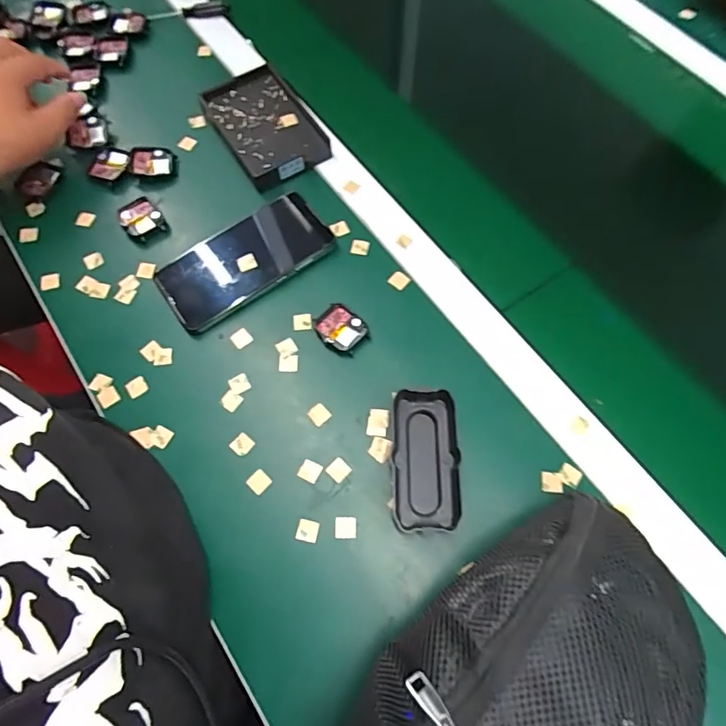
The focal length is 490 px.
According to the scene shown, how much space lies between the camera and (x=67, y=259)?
0.478 metres

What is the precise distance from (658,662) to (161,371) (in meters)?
0.417

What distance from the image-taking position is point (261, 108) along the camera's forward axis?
53.2cm

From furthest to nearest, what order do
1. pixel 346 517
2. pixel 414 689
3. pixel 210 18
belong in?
pixel 210 18 → pixel 346 517 → pixel 414 689

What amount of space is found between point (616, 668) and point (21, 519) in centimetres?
32.9

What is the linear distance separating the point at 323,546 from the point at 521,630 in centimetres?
15.8

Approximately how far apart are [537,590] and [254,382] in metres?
0.270

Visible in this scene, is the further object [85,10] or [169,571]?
[85,10]

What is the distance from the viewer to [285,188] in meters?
0.507

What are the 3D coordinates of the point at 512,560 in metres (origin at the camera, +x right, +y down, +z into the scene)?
(0.096, 0.128, 0.316)

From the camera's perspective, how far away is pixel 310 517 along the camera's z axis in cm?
38.8

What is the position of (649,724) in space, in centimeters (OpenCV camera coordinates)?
(15.5, 19.6, 26.6)

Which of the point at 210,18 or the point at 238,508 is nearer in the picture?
the point at 238,508

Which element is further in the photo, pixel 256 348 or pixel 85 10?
pixel 85 10

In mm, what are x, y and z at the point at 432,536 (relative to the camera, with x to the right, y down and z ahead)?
(54, 136, 384)

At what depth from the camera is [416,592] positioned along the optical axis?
0.365 m

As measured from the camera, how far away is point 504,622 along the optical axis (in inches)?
11.35

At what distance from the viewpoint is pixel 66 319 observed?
0.458m

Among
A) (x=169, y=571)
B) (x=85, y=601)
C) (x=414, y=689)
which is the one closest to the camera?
(x=85, y=601)

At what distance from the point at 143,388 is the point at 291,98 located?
0.351 m

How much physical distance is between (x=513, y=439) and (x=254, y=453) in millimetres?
217

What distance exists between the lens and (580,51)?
29.55 inches

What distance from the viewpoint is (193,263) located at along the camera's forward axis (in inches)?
18.35
